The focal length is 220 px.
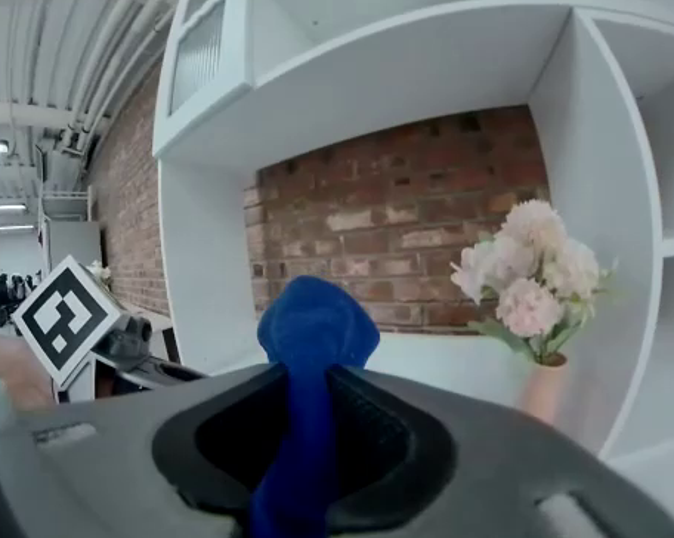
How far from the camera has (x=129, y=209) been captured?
1.159 m

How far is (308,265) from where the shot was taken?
24.10 inches

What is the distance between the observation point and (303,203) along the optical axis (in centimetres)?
59.1

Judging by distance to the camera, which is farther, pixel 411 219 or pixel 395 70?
pixel 411 219

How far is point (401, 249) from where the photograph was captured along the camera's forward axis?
1.658ft

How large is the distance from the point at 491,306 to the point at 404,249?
0.229m

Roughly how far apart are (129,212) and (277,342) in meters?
1.841

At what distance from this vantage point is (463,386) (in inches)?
14.42

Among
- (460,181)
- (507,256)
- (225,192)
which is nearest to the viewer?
(507,256)

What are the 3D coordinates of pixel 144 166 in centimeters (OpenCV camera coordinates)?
(-120.2, -63.6, 100.6)

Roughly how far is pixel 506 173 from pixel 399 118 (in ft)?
0.821

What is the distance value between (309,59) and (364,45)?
68 millimetres

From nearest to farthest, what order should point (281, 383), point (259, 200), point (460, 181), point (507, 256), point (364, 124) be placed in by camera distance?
point (281, 383) → point (507, 256) → point (364, 124) → point (460, 181) → point (259, 200)

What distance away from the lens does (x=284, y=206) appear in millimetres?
620

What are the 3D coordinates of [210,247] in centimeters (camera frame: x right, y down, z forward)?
(-30.8, -5.0, 49.0)

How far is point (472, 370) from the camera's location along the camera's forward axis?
0.389 m

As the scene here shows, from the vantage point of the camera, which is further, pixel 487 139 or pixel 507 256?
pixel 487 139

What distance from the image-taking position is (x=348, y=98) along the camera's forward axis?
29.6cm

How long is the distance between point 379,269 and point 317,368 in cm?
44.4

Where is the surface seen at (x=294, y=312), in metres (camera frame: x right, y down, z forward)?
(-0.022, 0.024, 0.117)

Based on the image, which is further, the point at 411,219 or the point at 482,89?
the point at 411,219

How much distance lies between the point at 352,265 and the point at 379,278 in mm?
74

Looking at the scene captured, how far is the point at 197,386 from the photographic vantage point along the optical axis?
70mm
